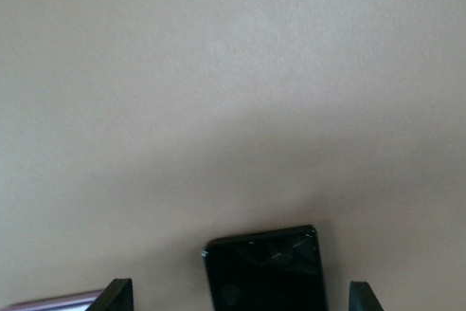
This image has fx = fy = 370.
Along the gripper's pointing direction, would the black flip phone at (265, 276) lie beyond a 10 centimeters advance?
No
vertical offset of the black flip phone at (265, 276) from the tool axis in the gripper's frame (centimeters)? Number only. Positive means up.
-2.0
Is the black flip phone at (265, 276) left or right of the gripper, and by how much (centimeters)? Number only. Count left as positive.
-1.0
